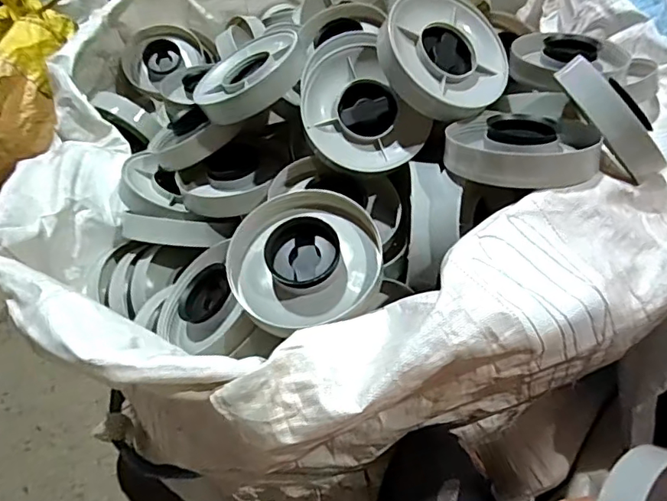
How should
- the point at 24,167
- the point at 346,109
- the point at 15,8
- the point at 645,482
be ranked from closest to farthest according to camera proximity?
the point at 645,482, the point at 346,109, the point at 24,167, the point at 15,8

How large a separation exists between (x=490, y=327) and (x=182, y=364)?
263mm

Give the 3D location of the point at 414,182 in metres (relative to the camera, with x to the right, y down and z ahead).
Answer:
(0.089, -0.074, 0.558)

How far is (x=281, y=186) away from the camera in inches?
25.75

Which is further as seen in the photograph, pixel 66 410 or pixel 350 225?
pixel 66 410

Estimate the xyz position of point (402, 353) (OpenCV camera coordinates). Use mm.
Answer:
(56, 82, 413)

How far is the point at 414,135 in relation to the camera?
2.012 ft

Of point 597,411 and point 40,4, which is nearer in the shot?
point 597,411

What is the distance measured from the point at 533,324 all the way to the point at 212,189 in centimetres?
46.0

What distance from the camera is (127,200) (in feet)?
2.370

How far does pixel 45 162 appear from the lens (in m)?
0.829

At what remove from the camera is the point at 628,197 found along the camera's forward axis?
522mm

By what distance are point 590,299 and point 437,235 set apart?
6.33 inches

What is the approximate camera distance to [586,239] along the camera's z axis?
47.8cm

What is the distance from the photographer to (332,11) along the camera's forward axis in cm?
76.8

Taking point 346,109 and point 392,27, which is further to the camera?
point 346,109

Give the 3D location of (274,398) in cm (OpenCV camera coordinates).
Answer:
(-4.9, 12.3, 43.5)

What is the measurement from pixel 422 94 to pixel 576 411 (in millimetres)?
453

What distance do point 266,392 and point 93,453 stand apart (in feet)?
2.596

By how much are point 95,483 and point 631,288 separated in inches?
38.48

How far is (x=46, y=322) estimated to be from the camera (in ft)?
1.645

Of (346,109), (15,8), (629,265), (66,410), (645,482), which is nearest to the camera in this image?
(645,482)

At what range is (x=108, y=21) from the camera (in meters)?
1.013
